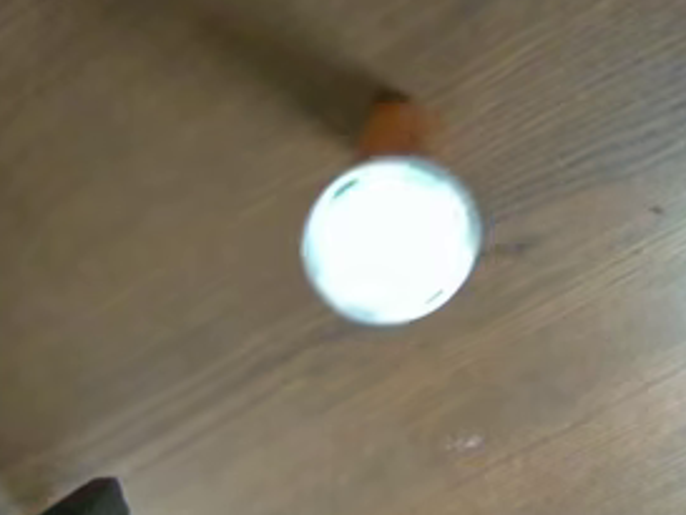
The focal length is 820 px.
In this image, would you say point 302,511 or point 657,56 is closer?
point 657,56

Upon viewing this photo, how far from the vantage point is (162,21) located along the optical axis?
29.2 cm

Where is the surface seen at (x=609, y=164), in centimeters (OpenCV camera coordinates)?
(10.0, -3.5, 29.6)

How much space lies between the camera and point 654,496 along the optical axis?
33.8 cm

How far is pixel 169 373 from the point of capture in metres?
0.335

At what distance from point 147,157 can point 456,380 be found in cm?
14.8

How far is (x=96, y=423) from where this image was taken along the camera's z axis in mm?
345

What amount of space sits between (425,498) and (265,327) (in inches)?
3.96

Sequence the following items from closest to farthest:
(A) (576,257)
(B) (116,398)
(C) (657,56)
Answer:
(C) (657,56)
(A) (576,257)
(B) (116,398)

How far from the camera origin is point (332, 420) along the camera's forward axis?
33.7 centimetres

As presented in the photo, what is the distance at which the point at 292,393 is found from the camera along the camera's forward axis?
1.097 feet

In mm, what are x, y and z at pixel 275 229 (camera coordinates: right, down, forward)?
(-25, -11, 313)

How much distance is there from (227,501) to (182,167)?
144 millimetres

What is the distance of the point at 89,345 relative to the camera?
1.095 feet

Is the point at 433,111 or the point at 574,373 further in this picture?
the point at 574,373

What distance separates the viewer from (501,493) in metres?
0.342

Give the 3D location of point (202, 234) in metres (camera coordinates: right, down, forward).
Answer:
(-0.053, -0.009, 0.316)

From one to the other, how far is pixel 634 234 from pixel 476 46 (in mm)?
94

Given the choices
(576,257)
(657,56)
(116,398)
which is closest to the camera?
(657,56)

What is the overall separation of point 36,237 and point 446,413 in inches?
6.87

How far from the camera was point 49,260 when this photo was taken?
12.74 inches

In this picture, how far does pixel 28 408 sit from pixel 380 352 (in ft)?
0.479

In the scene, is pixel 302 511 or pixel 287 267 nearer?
pixel 287 267
